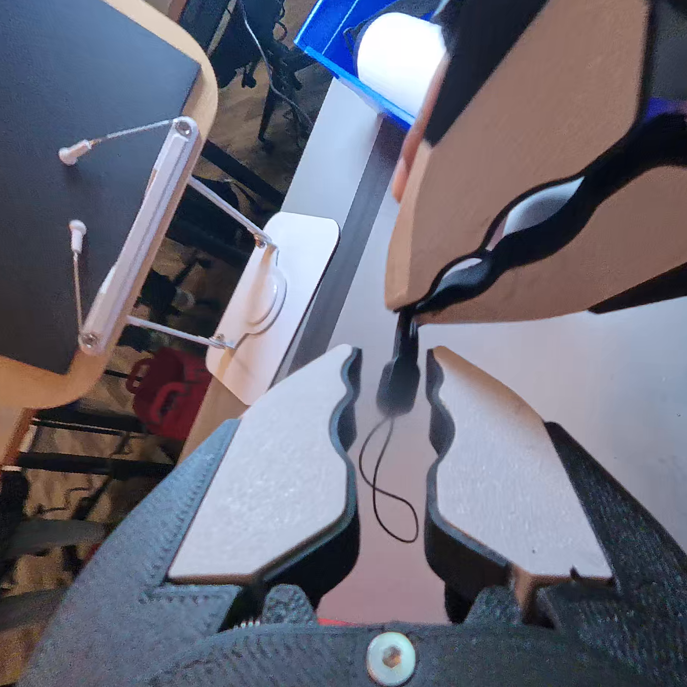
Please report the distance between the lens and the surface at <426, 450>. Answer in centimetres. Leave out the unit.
28.7
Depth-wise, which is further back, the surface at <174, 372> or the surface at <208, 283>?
surface at <208, 283>
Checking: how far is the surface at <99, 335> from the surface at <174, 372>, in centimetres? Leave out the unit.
171.5
